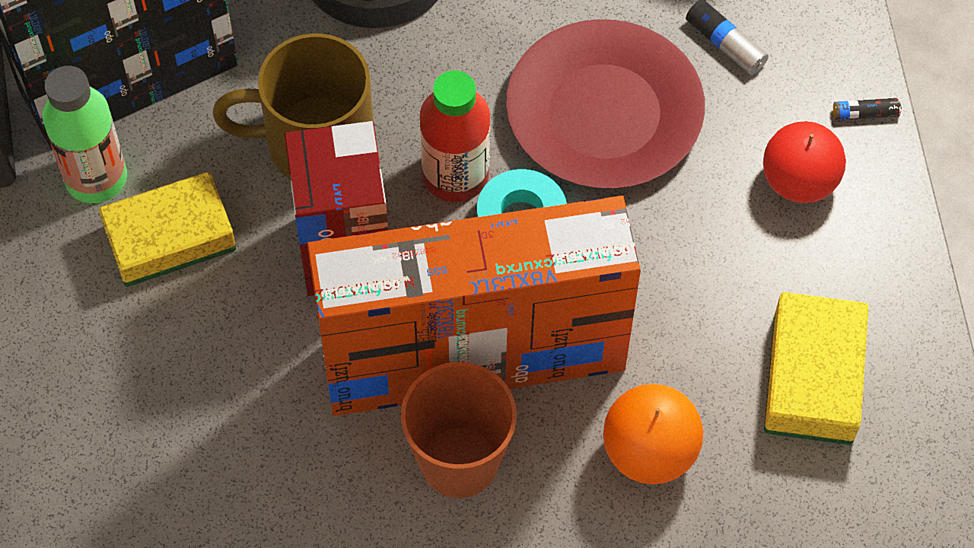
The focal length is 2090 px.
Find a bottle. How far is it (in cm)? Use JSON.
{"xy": [455, 138], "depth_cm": 148.8}
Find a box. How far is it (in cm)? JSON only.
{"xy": [476, 300], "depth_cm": 135.9}
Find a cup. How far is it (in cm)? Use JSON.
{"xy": [459, 426], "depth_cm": 147.4}
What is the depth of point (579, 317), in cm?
140.8
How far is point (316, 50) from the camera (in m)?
1.546
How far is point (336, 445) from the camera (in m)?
1.473
